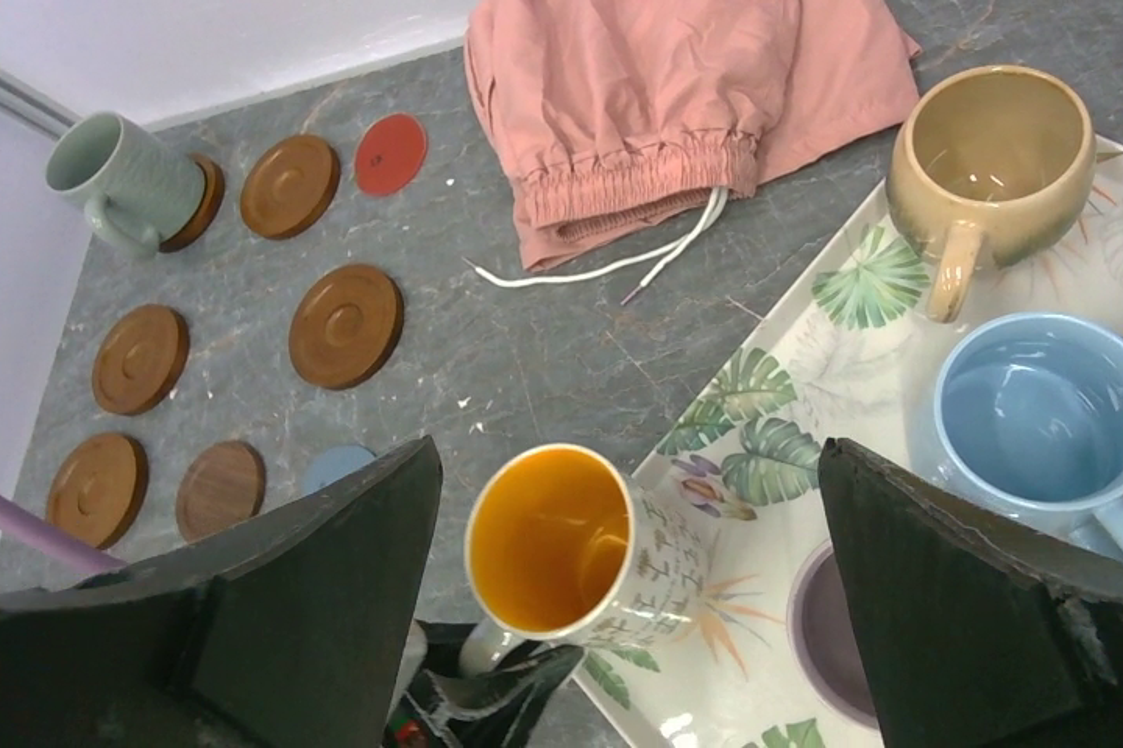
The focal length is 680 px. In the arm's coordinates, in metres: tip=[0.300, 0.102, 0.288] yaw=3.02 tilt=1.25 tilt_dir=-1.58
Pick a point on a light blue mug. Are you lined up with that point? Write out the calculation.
Light blue mug: at (1039, 416)
Spot straight below the gripper: (786, 555)
Offset right in the image ≈ 0.142 m
Offset up in the image ≈ 0.069 m
Image right, in the arm's axes = (cos(yaw), sin(yaw)) = (cos(3.02), sin(3.02)) = (-0.993, 0.121)
Image up, in the arm's axes = (-sin(yaw), cos(yaw)) = (-0.121, -0.993)
Move = offset right × image right + offset up × image up = 0.142 × (-0.993, 0.121) + 0.069 × (-0.121, -0.993) = (-0.149, -0.051) m
Target = tip + move = (0.300, 0.102) + (-0.149, -0.051) = (0.151, 0.051) m
Length of the move = √((-0.149)² + (-0.051)²) = 0.157 m
Lined up (within 0.02 m)? 0.157 ≥ 0.02, so no
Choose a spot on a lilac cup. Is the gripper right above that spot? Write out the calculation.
Lilac cup: at (824, 645)
Spot straight below the gripper: (786, 555)
Offset right in the image ≈ 0.017 m
Offset up in the image ≈ -0.049 m
Image right, in the arm's axes = (cos(yaw), sin(yaw)) = (cos(3.02), sin(3.02)) = (-0.993, 0.121)
Image up, in the arm's axes = (-sin(yaw), cos(yaw)) = (-0.121, -0.993)
Move = offset right × image right + offset up × image up = 0.017 × (-0.993, 0.121) + (-0.049) × (-0.121, -0.993) = (-0.011, 0.051) m
Target = tip + move = (0.300, 0.102) + (-0.011, 0.051) = (0.289, 0.153) m
Length of the move = √((-0.011)² + 0.051²) = 0.052 m
Lined up (within 0.02 m)? 0.052 ≥ 0.02, so no
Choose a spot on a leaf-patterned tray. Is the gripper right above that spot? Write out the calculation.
Leaf-patterned tray: at (843, 351)
Spot straight below the gripper: (786, 555)
Offset right in the image ≈ 0.044 m
Offset up in the image ≈ 0.121 m
Image right, in the arm's axes = (cos(yaw), sin(yaw)) = (cos(3.02), sin(3.02)) = (-0.993, 0.121)
Image up, in the arm's axes = (-sin(yaw), cos(yaw)) = (-0.121, -0.993)
Move = offset right × image right + offset up × image up = 0.044 × (-0.993, 0.121) + 0.121 × (-0.121, -0.993) = (-0.058, -0.115) m
Target = tip + move = (0.300, 0.102) + (-0.058, -0.115) = (0.242, -0.013) m
Length of the move = √((-0.058)² + (-0.115)²) = 0.129 m
Lined up (within 0.02 m)? 0.129 ≥ 0.02, so no
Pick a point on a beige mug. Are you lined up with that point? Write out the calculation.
Beige mug: at (994, 162)
Spot straight below the gripper: (786, 555)
Offset right in the image ≈ 0.142 m
Offset up in the image ≈ 0.219 m
Image right, in the arm's axes = (cos(yaw), sin(yaw)) = (cos(3.02), sin(3.02)) = (-0.993, 0.121)
Image up, in the arm's axes = (-sin(yaw), cos(yaw)) = (-0.121, -0.993)
Move = offset right × image right + offset up × image up = 0.142 × (-0.993, 0.121) + 0.219 × (-0.121, -0.993) = (-0.168, -0.200) m
Target = tip + move = (0.300, 0.102) + (-0.168, -0.200) = (0.132, -0.098) m
Length of the move = √((-0.168)² + (-0.200)²) = 0.261 m
Lined up (within 0.02 m)? 0.261 ≥ 0.02, so no
